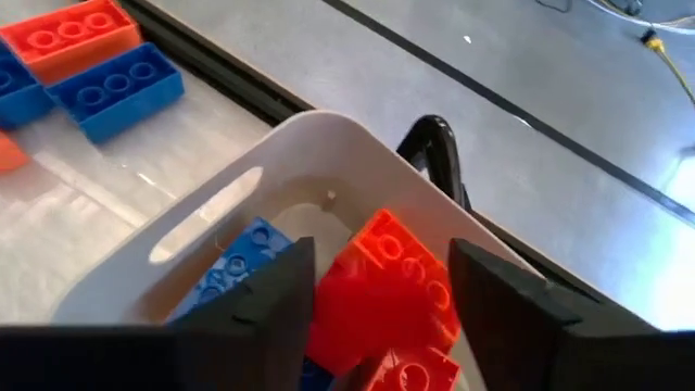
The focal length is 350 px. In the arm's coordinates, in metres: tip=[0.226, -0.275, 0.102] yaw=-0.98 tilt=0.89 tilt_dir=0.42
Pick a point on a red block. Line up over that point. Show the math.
Red block: at (382, 285)
Going straight down, the gripper lands at: (341, 298)
Error right in the picture ≈ 0.018 m
Error up in the picture ≈ 0.005 m
Picture right, in the arm's axes = (cos(yaw), sin(yaw)) = (cos(-0.98), sin(-0.98)) = (0.557, -0.830)
Picture up, in the arm's axes = (-sin(yaw), cos(yaw)) = (0.830, 0.557)
Move = error right · picture right + error up · picture up = 0.018 · (0.557, -0.830) + 0.005 · (0.830, 0.557) = (0.014, -0.012) m
Goal = tip + move = (0.226, -0.275) + (0.014, -0.012) = (0.240, -0.287) m
Length of the move = √(0.014² + (-0.012)²) = 0.018 m
Lined up already (within 0.02 m)? 0.018 < 0.02, so yes
